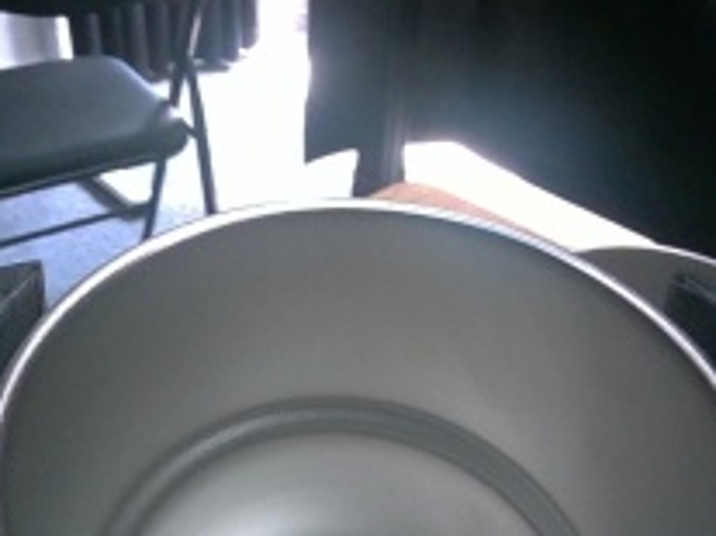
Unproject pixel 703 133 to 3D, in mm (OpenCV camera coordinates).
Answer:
(579, -227, 1336)

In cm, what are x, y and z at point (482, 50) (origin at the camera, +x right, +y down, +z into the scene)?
(25.9, -46.2, 163.9)

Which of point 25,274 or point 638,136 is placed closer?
point 25,274

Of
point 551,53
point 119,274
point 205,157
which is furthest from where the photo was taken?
point 551,53

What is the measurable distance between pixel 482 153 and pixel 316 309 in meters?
1.684

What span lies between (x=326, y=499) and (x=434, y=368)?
0.025 metres

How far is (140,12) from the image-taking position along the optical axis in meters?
2.158

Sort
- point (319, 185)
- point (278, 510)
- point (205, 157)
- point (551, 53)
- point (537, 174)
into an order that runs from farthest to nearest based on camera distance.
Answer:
point (319, 185) → point (537, 174) → point (551, 53) → point (205, 157) → point (278, 510)

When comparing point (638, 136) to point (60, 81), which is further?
point (638, 136)

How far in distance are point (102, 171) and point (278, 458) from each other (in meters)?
1.034

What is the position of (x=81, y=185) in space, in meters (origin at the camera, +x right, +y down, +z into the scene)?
(-0.681, -0.204, 1.788)

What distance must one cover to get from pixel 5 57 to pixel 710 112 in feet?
4.905

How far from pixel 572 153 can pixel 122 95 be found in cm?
87.9

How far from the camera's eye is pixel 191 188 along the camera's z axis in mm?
1794

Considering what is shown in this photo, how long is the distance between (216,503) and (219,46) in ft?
8.321

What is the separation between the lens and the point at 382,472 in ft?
0.351

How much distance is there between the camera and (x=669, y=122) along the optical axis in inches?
54.21

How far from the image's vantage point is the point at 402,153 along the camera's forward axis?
5.487 ft

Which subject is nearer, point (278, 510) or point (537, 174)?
point (278, 510)

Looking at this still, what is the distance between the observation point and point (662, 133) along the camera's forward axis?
139.3cm

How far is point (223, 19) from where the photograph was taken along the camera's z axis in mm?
2437

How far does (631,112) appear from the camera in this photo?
142.9cm

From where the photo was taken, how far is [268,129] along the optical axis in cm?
214.8
